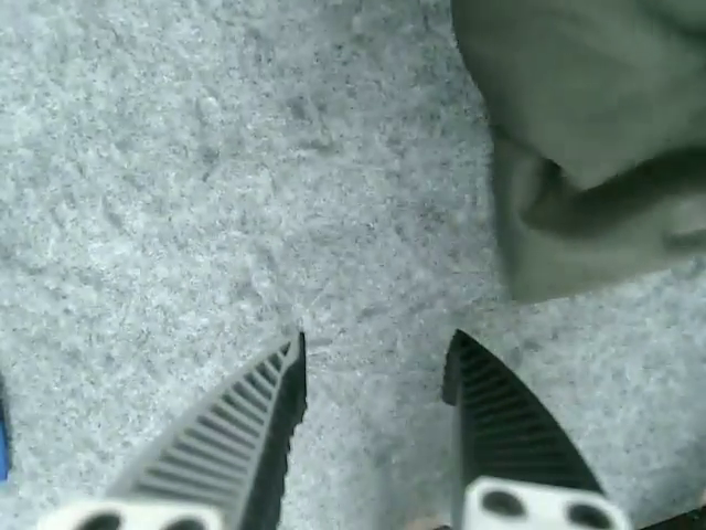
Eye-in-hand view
When point 188,432 and point 49,305 are compared by distance to the camera, the closer is point 188,432.
Of point 634,150 and point 195,460, the lower depth value goes to point 195,460.
Measured from the camera, point 539,254 is 197 millimeters away.
Looking at point 153,55 and point 475,282, the one further back is point 475,282.
The segment joining point 539,254 and point 195,460 has a length of 156 millimeters.
